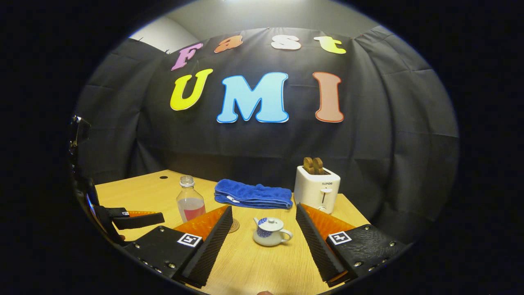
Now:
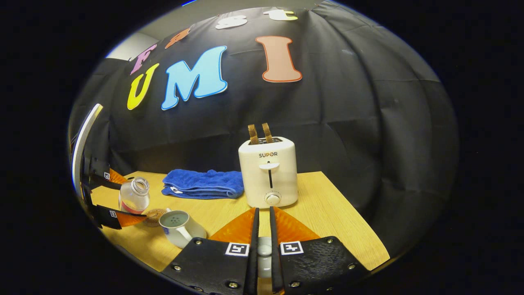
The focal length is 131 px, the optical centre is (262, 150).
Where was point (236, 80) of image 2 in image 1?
[294, 112]
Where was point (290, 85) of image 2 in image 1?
[334, 124]
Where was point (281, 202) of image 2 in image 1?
[326, 211]
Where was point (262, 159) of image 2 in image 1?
[323, 185]
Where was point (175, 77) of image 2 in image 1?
[233, 92]
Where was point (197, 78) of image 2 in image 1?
[260, 101]
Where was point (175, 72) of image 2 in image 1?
[233, 86]
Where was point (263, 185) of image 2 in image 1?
[319, 201]
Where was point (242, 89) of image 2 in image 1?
[297, 121]
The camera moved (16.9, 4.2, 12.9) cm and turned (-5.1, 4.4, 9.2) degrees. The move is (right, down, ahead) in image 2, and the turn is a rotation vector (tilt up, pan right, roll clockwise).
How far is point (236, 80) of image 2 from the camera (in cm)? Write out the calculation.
Match in image 1: (294, 112)
Lens distortion: too large to triangulate
Depth by eye ~ 42.9 cm
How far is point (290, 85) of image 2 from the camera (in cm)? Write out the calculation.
Match in image 1: (334, 124)
Lens distortion: too large to triangulate
Depth by eye ~ 43.3 cm
